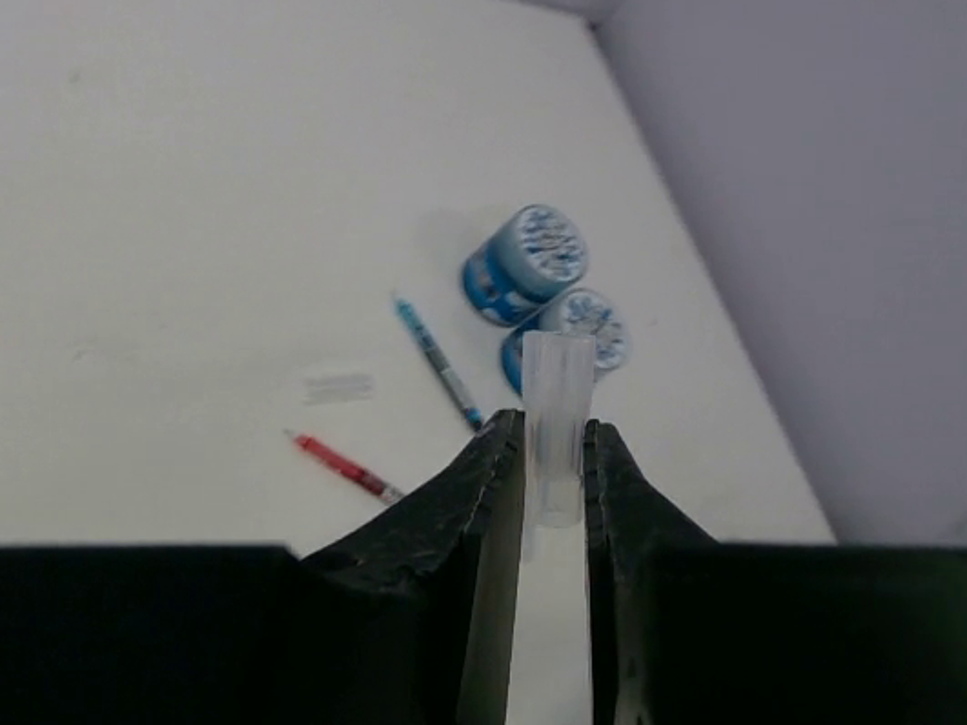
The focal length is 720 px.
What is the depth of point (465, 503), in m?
0.097
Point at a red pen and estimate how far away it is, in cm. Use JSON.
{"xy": [341, 463], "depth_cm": 40.3}
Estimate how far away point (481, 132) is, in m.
0.606
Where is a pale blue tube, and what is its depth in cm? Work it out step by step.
Position in the image: (556, 390)
Edges: (558, 332), (558, 527)
Size in pixels = 527 - 332 = 195 px
True size ≈ 4.2 cm
Distance = focal length * true size / size in pixels = 720 * 4.2 / 195 = 15.5 cm
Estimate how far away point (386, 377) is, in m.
0.449
